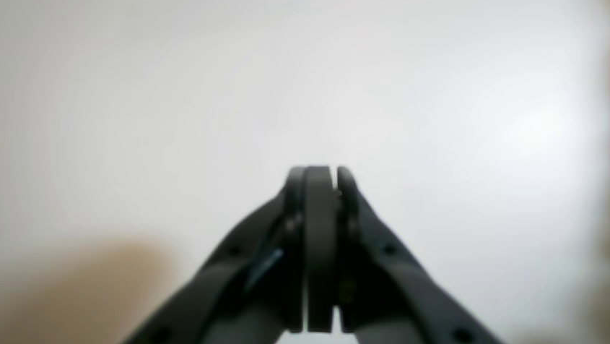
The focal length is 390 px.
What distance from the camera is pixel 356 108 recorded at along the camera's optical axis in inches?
7.33

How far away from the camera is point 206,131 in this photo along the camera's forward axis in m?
0.179

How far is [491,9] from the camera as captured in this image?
7.80 inches

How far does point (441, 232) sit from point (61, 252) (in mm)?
170

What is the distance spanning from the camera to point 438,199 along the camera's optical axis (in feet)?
0.610

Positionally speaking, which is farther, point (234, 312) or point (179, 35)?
point (179, 35)

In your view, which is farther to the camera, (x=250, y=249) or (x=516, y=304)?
(x=516, y=304)

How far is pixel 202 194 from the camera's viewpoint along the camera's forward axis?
176 mm

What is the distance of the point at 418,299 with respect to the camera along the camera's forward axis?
69 mm

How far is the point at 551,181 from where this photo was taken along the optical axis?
192mm

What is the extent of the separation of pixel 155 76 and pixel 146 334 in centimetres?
14.0

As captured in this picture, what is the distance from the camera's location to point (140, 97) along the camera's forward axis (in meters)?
0.178

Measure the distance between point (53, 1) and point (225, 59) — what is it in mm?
75

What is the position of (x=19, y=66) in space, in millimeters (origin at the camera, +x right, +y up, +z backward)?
(-120, 44, -173)

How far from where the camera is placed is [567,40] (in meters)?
0.201

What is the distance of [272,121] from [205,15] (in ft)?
0.181

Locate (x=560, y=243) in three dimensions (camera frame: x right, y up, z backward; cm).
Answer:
(12.8, -3.6, -18.9)

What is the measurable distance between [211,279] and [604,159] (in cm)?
21.1

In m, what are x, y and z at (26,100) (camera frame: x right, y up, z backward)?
(-0.118, 0.030, -0.173)

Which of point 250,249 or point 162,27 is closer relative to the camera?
point 250,249

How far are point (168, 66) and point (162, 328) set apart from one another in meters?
0.141
